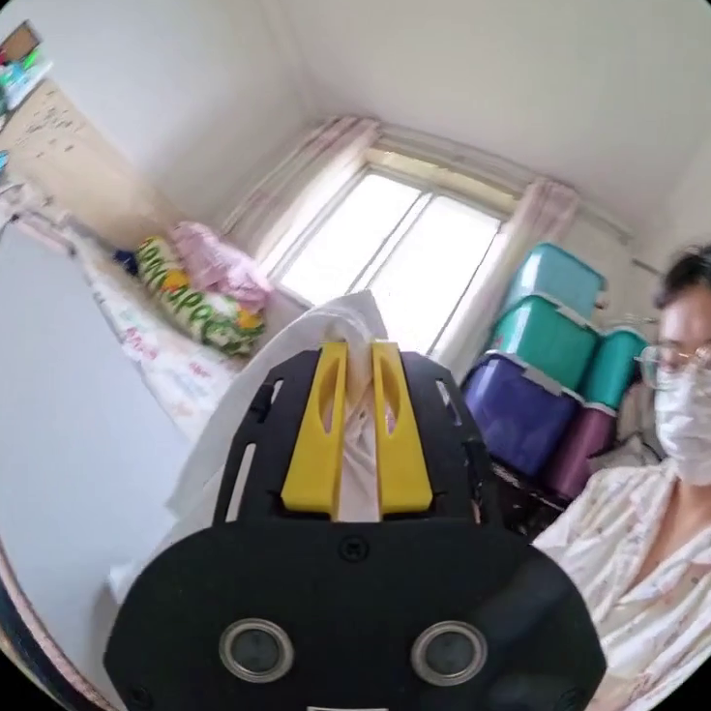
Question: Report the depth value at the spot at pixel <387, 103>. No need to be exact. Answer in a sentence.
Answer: The depth of the spot at pixel <387, 103> is 7 feet.

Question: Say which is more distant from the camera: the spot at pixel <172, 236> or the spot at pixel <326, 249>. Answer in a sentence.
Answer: Of the spot at pixel <172, 236> and the spot at pixel <326, 249>, the more remote from the camera is the spot at pixel <326, 249>.

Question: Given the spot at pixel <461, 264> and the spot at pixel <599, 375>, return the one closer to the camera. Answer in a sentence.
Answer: Comparing how far the spot at pixel <461, 264> and the spot at pixel <599, 375> are from the camera, the nearer is the spot at pixel <599, 375>.

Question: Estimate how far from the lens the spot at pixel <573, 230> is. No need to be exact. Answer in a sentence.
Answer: From the lens, the spot at pixel <573, 230> is about 6 feet away.

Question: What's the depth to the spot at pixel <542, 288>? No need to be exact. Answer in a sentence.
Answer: The spot at pixel <542, 288> appears at a camera distance of 4 feet.

